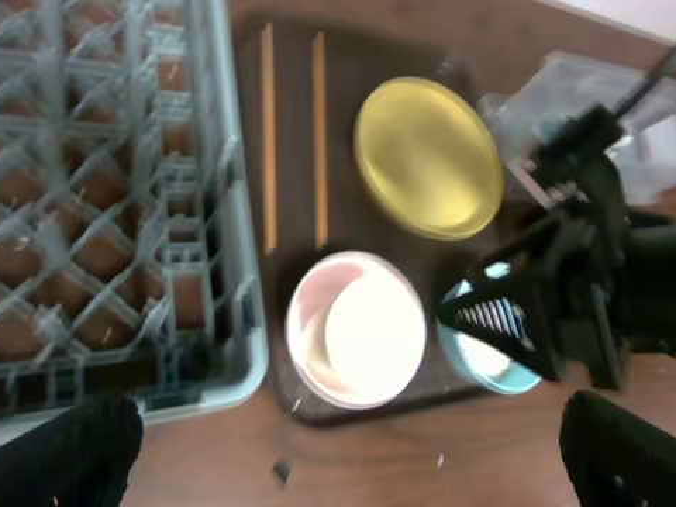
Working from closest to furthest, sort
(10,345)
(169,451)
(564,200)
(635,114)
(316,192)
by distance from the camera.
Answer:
(564,200)
(10,345)
(169,451)
(316,192)
(635,114)

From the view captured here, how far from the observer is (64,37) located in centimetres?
35.9

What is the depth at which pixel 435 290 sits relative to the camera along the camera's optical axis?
0.46m

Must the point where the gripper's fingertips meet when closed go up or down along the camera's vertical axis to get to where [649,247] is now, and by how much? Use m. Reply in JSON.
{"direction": "up", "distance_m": 0.037}

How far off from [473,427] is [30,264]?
39.7 centimetres

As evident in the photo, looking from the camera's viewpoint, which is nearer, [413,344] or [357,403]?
[357,403]

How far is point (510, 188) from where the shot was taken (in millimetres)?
551

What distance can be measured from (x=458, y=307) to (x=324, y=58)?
0.33 m

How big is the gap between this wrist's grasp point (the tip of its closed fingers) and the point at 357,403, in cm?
26.2

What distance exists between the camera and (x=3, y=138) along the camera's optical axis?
12.74 inches

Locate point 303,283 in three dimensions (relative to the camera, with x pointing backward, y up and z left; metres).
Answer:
(-0.351, -0.023, 0.026)

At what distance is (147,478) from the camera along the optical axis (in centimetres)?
31.4

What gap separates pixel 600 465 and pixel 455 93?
0.54 metres

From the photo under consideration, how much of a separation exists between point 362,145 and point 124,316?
0.27 meters

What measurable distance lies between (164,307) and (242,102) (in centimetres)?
20.7

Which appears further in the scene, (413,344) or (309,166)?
(309,166)

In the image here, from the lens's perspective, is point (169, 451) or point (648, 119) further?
point (648, 119)

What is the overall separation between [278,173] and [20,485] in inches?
14.53

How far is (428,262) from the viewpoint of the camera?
46.6 centimetres

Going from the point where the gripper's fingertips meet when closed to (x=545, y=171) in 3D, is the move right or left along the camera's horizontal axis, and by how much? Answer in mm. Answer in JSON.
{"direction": "right", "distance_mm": 103}

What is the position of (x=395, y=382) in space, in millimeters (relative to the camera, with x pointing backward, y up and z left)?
(-370, -104, -46)

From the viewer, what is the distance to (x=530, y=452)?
0.46 m

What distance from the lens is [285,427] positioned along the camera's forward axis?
0.36 meters

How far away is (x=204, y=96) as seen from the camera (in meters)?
0.35

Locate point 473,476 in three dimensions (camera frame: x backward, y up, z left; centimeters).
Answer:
(-42.2, -20.8, -12.7)

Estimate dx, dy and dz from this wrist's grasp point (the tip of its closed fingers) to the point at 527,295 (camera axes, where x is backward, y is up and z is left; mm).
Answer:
(-133, 13, -95)

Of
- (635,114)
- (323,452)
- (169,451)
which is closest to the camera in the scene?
(169,451)
